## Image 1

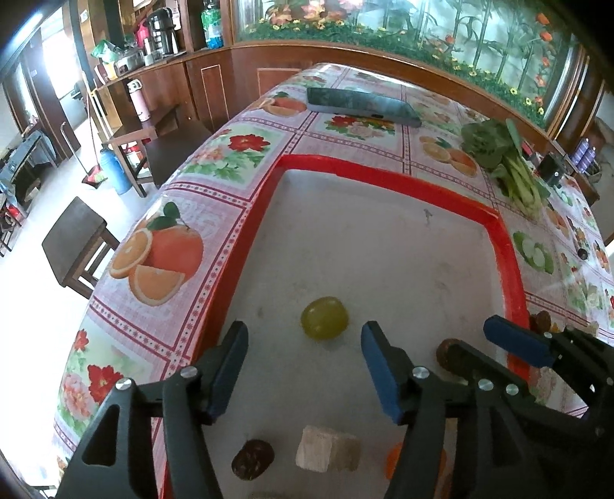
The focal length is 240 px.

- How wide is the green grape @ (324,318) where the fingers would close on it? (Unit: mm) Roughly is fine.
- 27 millimeters
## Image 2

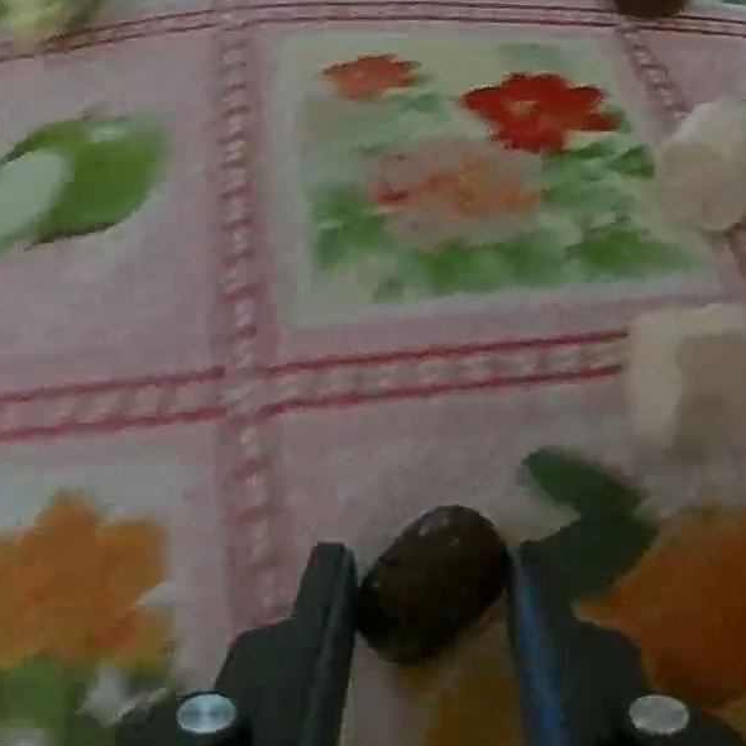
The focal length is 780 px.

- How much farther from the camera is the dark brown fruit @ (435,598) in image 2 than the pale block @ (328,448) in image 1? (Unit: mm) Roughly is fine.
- 33 millimeters
